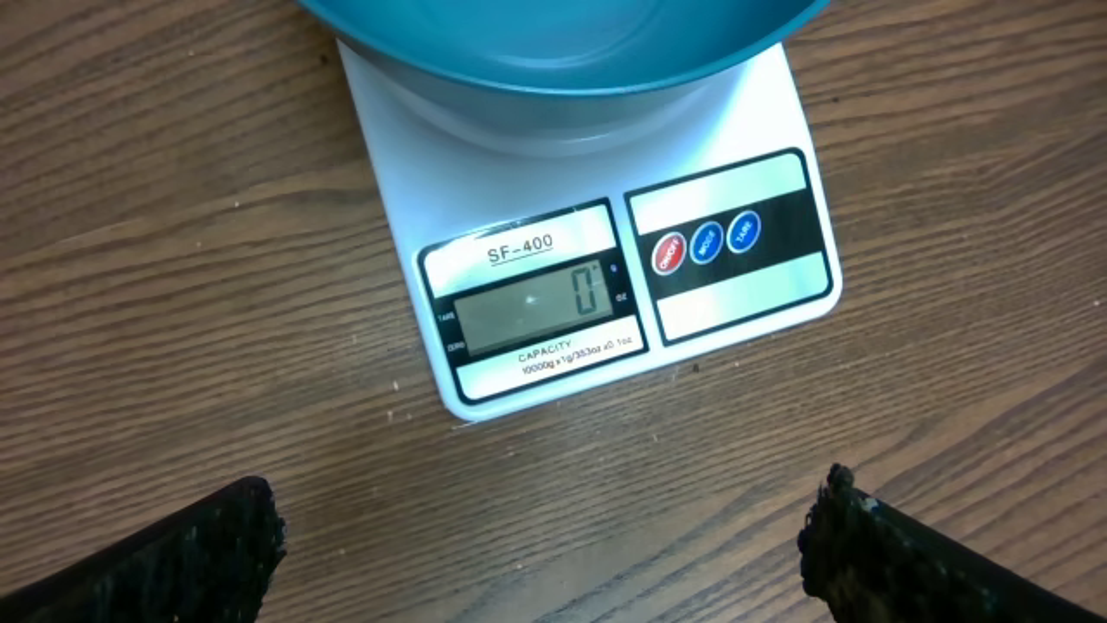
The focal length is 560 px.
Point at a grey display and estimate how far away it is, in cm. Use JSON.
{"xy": [559, 300], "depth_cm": 19.5}
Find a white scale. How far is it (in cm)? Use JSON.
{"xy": [601, 262], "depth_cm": 19.6}
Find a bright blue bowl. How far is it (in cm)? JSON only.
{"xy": [582, 49], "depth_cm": 19.3}
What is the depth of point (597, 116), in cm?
18.1
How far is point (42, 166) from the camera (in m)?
0.197
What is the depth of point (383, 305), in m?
0.206
